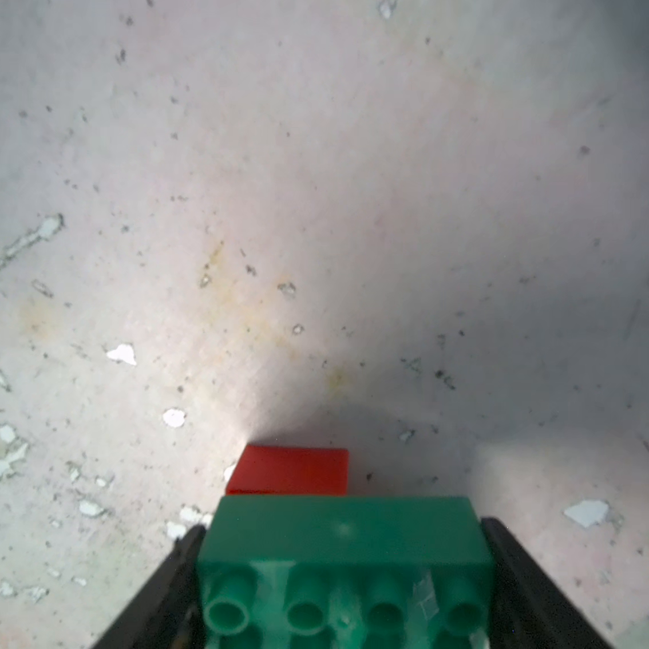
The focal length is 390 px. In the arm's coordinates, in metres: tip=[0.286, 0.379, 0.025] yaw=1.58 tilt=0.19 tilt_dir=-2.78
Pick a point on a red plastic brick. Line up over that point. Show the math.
Red plastic brick: pixel (291, 470)
Spot straight below the gripper: (336, 535)
Gap right in the image ~ -0.012 m
Gap up in the image ~ 0.011 m
Image right, in the arm's axes = (cos(yaw), sin(yaw)) = (cos(1.58), sin(1.58)) = (-0.009, 1.000)
Image up, in the arm's axes = (-sin(yaw), cos(yaw)) = (-1.000, -0.009)
Move = gap right * image right + gap up * image up = -0.012 * (-0.009, 1.000) + 0.011 * (-1.000, -0.009) = (-0.011, -0.012) m
Target = tip + move = (0.286, 0.379) + (-0.011, -0.012) = (0.275, 0.367) m
Length of the move = sqrt((-0.011)**2 + (-0.012)**2) = 0.016 m
Lined up to begin with (within 0.02 m)? 0.016 < 0.02, so yes
